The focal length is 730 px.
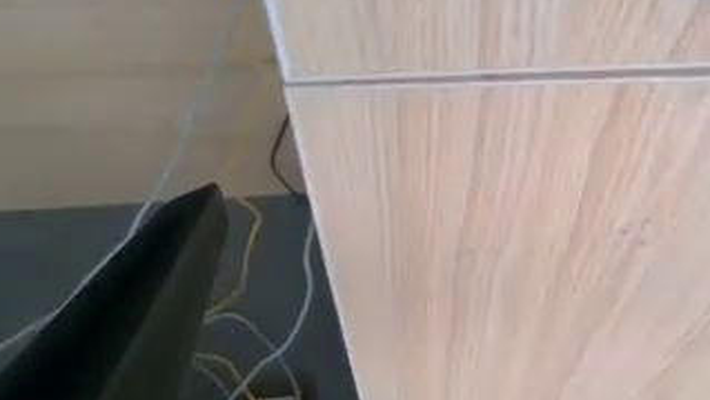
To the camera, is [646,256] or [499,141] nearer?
[499,141]

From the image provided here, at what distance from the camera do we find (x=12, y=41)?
1.033m

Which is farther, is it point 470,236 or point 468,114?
point 470,236

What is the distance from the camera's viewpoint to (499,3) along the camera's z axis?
30.8 cm

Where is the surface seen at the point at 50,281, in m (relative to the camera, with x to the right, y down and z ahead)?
(-0.496, 0.137, 1.276)

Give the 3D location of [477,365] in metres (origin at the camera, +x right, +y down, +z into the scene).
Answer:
(0.118, 0.161, 0.689)

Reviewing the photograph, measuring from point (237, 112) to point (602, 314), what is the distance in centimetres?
70.9

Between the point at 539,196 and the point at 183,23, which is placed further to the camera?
the point at 183,23

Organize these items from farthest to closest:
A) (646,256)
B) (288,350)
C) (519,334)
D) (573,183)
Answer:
(288,350) → (519,334) → (646,256) → (573,183)

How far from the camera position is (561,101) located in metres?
0.361

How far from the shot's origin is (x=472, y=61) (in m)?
0.338

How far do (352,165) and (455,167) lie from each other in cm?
5.7

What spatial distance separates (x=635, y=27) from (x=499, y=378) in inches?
18.97

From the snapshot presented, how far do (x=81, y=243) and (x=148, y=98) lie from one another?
1.079 feet

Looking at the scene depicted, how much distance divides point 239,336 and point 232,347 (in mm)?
20

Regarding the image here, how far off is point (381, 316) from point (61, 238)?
89.5 centimetres

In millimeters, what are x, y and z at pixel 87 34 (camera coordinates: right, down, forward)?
(-344, -215, 1022)

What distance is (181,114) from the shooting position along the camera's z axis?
45.22 inches

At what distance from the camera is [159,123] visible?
3.837ft

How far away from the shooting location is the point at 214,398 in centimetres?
114.3

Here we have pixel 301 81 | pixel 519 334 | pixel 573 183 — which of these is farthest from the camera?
pixel 519 334

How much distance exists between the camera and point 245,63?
106.0cm

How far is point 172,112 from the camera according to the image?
114.9cm
